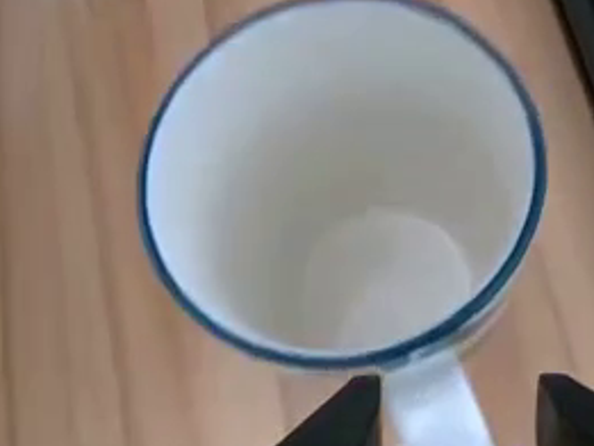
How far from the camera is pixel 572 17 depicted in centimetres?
26.9

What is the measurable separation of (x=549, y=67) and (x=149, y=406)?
0.193 meters

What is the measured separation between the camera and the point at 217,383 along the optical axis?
260 mm

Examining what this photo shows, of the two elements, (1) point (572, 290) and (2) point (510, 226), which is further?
(1) point (572, 290)

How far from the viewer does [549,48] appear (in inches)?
11.02

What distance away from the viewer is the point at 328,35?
178 mm

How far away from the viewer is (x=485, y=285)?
5.64 inches

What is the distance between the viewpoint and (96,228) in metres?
0.292

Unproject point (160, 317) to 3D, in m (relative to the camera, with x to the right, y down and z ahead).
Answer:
(-0.048, 0.034, 0.274)

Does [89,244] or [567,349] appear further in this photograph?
[89,244]

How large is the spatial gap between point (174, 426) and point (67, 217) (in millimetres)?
93

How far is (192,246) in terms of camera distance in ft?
0.550

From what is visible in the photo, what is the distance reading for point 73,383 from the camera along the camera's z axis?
0.272 meters

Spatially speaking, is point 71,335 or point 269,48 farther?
point 71,335

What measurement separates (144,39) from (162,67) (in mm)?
18

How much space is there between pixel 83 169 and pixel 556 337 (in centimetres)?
19.0

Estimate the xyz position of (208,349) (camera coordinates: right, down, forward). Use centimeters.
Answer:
(-3.1, 4.5, 26.6)
